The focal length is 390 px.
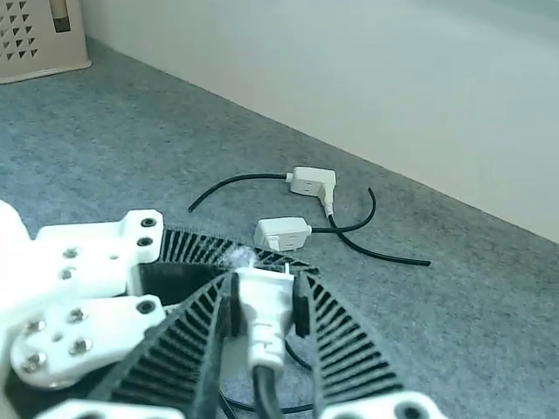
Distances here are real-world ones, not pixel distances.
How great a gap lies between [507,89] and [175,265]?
520mm

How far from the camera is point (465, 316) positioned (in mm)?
445

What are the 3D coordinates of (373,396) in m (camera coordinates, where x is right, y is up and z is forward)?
(0.017, -0.038, 0.080)

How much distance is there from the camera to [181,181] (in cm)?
51.9

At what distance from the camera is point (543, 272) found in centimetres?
52.6

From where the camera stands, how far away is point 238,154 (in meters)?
0.584

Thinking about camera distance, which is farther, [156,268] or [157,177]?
[157,177]

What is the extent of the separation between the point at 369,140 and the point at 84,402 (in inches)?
24.13

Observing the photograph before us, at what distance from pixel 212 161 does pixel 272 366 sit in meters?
0.480

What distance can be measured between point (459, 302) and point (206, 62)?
1.851ft

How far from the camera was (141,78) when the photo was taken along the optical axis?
2.230 ft

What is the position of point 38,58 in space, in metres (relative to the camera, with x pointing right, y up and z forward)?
(-0.410, 0.247, 0.639)

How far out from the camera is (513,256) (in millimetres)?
538

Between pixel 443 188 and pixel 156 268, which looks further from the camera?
pixel 443 188

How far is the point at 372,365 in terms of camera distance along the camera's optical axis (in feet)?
0.288

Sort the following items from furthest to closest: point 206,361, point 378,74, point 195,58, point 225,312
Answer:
point 195,58
point 378,74
point 225,312
point 206,361

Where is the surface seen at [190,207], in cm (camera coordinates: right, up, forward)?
(-12.3, 0.3, 48.4)

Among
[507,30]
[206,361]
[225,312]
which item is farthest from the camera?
[507,30]

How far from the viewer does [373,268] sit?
0.470 m

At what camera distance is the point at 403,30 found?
1.742 ft

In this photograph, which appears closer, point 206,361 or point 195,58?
point 206,361

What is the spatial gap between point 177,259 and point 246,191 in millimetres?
381

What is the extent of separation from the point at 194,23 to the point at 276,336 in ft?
2.238
